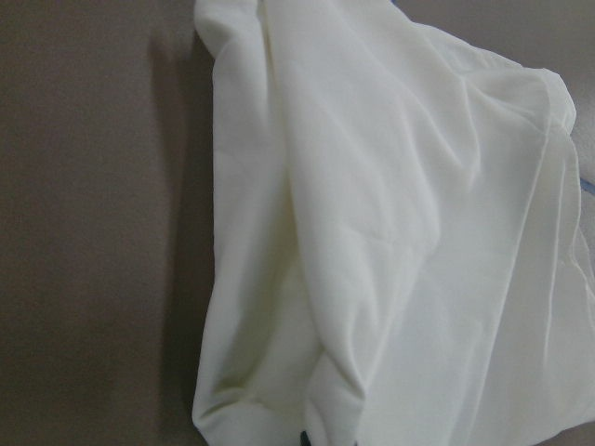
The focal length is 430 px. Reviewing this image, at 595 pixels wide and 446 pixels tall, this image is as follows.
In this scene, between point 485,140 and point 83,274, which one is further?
point 485,140

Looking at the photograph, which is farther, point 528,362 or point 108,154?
point 528,362

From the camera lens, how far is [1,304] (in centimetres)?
12.7

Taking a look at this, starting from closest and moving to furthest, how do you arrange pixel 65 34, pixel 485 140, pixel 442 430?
1. pixel 65 34
2. pixel 442 430
3. pixel 485 140

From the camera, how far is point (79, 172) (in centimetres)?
14.6

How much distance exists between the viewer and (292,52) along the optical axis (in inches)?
6.89

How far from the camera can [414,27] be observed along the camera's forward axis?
23.7 cm

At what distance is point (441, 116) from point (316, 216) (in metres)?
0.121

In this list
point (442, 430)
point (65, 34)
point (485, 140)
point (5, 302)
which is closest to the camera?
point (5, 302)

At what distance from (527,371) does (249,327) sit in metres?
0.216

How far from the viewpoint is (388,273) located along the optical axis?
186 mm

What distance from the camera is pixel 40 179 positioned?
139 millimetres

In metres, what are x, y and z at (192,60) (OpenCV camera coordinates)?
(-0.043, -0.068, 0.177)

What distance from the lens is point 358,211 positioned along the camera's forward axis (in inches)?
6.89

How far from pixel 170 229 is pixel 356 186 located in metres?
0.075

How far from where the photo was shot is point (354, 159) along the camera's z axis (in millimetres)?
179

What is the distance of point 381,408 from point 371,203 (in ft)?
0.313

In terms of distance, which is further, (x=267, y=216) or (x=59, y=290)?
(x=267, y=216)

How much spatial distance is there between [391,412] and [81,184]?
16.6 cm

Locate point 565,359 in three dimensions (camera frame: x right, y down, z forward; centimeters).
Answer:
(19.1, 9.5, 30.7)

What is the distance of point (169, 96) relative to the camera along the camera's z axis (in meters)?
0.169

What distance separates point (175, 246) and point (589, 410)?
32.6 centimetres

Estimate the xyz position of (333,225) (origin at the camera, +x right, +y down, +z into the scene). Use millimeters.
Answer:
(13, 0, 164)
